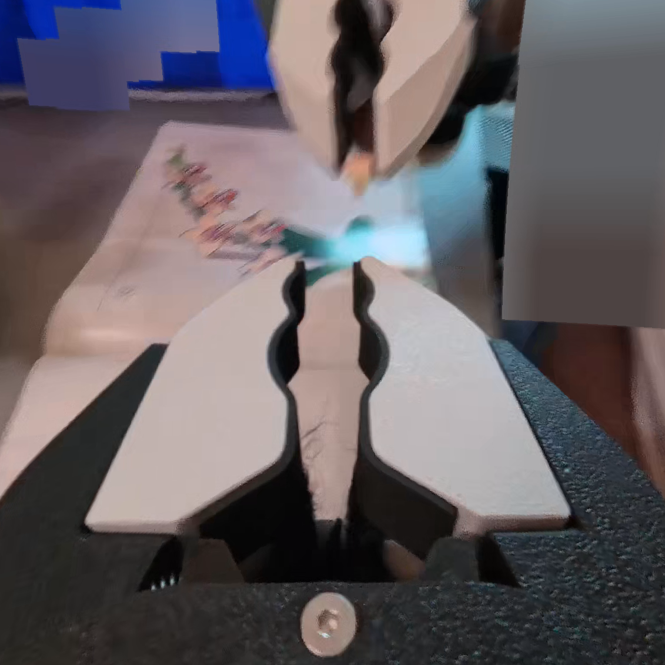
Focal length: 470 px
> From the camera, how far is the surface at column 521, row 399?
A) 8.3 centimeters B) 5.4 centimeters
A) 8.3 centimeters
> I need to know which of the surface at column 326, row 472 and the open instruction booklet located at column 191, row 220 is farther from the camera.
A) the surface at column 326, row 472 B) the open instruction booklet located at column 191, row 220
B) the open instruction booklet located at column 191, row 220
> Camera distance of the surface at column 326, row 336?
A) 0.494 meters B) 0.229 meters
B) 0.229 meters
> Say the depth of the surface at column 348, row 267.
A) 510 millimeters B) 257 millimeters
B) 257 millimeters
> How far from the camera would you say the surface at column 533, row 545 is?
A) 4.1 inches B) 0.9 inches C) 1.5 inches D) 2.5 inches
D) 2.5 inches
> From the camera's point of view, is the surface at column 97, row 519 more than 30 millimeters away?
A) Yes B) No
A) Yes
